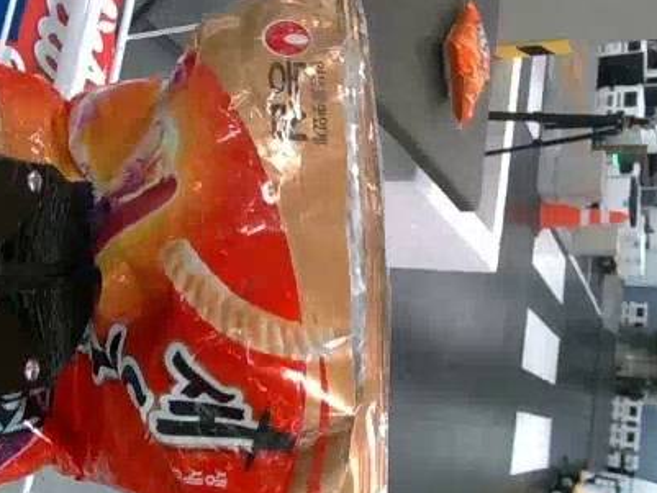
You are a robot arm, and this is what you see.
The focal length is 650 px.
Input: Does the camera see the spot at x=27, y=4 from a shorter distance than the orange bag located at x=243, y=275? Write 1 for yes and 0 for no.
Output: 0
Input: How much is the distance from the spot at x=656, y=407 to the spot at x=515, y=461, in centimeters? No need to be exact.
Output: The distance is about 327 cm.
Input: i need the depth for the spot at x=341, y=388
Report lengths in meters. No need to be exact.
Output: Looks like 0.15 m.
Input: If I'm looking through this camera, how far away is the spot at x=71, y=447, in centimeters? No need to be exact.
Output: The spot at x=71, y=447 sits about 16 cm away.
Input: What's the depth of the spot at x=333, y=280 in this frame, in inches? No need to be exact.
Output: Somewhere near 6 in.
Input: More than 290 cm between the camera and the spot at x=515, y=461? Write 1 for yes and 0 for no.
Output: 1
